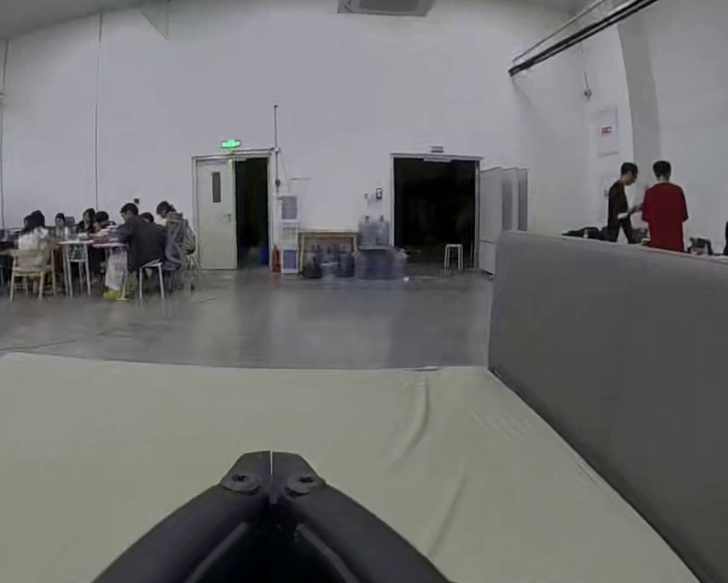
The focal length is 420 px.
<question>Would you say the point at (428, 78) sits under 300cm away from the camera?</question>
<answer>No</answer>
<question>how far between the point at (227, 125) and the point at (428, 78)</question>
<answer>371cm</answer>
<question>Quick one: the point at (390, 356) or the point at (276, 172), which is farther out from the camera?</question>
<answer>The point at (276, 172)</answer>
<question>Which of these is closer to the viewer: the point at (544, 187) or the point at (189, 443)?</question>
<answer>The point at (189, 443)</answer>
<question>How far is the point at (227, 125) from me, looking through this camera?</question>
<answer>658cm</answer>
<question>How far apart are the point at (189, 443) and the point at (544, 187) in real space, point to point?</question>
<answer>796cm</answer>
<question>Distance of the point at (335, 100) from the lens?</question>
<answer>675cm</answer>
<question>What's the as-the-crow-flies distance from the point at (390, 356) to the point at (276, 172)?</question>
<answer>470cm</answer>
